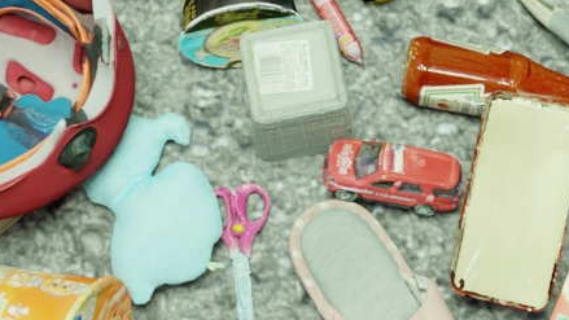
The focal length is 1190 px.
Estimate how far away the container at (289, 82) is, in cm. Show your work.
Edge pixels: (285, 26), (307, 156)
Actual size ≈ 11.2 cm
Apparent size = √((307 − 285)² + (156 − 26)²) = 132 px
Distance from the camera = focal length × actual size / apparent size = 1190 × 11.2 / 132 = 101.0 cm
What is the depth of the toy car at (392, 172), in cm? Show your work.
Edge pixels: (323, 161), (461, 189)
Actual size ≈ 11.9 cm
Apparent size = √((461 − 323)² + (189 − 161)²) = 141 px
Distance from the camera = focal length × actual size / apparent size = 1190 × 11.9 / 141 = 100.4 cm
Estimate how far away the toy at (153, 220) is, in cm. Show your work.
Edge pixels: (130, 117), (192, 281)
Actual size ≈ 15.0 cm
Apparent size = √((192 − 130)² + (281 − 117)²) = 175 px
Distance from the camera = focal length × actual size / apparent size = 1190 × 15.0 / 175 = 102.0 cm
